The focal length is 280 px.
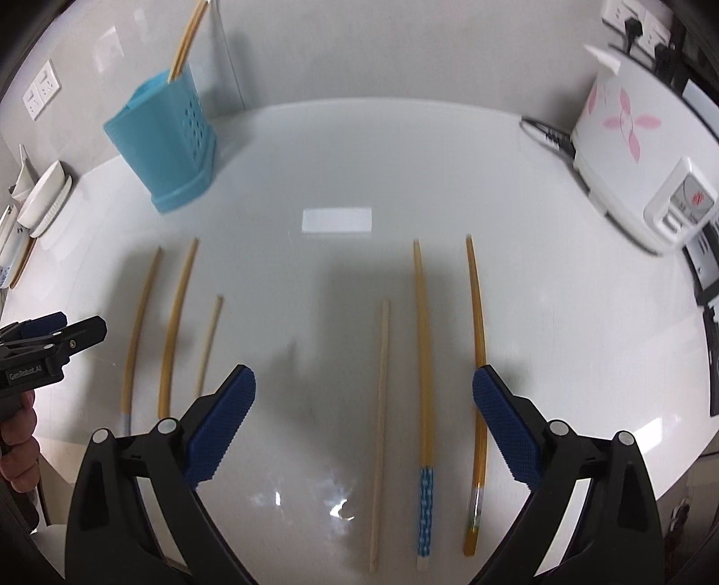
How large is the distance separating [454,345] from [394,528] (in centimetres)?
12.6

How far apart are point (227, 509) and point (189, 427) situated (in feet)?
0.407

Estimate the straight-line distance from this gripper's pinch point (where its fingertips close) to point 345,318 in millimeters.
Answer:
60

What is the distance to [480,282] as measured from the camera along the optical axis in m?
0.194

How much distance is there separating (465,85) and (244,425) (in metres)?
0.450

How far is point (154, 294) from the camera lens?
0.194 meters

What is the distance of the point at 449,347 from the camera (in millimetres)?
173

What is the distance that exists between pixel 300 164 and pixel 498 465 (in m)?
0.310

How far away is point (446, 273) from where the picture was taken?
0.198 metres

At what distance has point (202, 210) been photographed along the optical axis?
23.4 centimetres

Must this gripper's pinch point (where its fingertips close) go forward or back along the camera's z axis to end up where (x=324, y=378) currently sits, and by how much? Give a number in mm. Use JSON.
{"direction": "forward", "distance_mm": 37}

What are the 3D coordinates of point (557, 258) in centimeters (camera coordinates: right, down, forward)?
(17.2, -3.3, 20.4)

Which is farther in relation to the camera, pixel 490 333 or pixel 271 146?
pixel 271 146

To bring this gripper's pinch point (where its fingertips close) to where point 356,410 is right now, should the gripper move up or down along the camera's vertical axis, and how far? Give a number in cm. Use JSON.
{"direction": "down", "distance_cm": 3.4}

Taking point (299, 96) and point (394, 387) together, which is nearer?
point (394, 387)

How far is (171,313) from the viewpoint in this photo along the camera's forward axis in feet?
0.607

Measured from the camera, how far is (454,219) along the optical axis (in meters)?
0.221

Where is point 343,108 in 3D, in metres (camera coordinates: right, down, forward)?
(-0.029, -0.247, 0.309)

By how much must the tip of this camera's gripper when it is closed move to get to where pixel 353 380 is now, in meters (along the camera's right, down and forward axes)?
(-0.009, 0.017, 0.036)

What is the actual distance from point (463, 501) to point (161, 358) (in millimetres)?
236

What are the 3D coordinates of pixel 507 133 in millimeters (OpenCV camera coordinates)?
(190, -216, 291)

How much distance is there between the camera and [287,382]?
16.5cm

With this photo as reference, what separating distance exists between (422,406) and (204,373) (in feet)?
0.488

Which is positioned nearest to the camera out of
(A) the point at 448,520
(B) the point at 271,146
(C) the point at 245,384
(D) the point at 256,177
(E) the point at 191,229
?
(C) the point at 245,384

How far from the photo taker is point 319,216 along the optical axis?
0.733 feet

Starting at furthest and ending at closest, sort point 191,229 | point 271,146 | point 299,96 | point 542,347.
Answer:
point 299,96 → point 271,146 → point 191,229 → point 542,347

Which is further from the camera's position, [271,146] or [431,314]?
[271,146]
